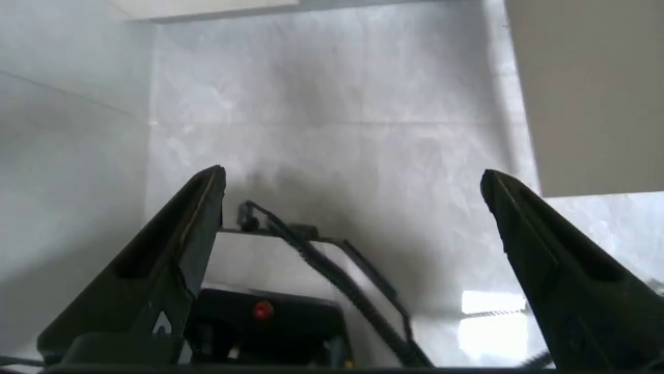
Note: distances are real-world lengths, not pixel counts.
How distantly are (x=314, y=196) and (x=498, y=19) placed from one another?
55.0cm

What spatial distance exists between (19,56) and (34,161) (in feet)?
0.622

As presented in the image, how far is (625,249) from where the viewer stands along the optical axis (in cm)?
64.0

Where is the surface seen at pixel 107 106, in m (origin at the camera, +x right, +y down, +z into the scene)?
(-0.515, -0.181, 0.780)

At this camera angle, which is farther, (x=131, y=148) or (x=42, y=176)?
(x=131, y=148)

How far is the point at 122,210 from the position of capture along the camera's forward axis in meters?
0.843

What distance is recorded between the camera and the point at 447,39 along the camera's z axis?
73.7 centimetres

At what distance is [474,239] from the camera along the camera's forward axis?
703 mm

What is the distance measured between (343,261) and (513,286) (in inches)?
15.67

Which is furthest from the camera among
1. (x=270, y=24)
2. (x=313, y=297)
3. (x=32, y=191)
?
(x=270, y=24)

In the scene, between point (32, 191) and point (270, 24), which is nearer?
point (32, 191)

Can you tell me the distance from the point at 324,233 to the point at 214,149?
1.170ft

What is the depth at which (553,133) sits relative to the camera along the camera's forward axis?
1.603 ft

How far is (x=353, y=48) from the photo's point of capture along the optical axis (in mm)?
787

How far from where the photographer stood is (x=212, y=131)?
0.869 metres

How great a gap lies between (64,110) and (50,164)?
114 mm

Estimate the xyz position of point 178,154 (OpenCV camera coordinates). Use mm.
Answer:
(-397, -80, 889)

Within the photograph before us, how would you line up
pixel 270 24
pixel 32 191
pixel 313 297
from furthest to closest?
pixel 270 24 > pixel 32 191 > pixel 313 297

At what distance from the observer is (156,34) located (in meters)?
0.892

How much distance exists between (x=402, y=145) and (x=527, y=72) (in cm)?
27.5

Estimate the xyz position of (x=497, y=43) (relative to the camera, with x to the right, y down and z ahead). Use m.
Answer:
(0.353, -0.299, 0.713)

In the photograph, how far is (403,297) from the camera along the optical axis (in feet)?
2.401

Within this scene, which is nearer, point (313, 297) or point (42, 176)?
point (313, 297)
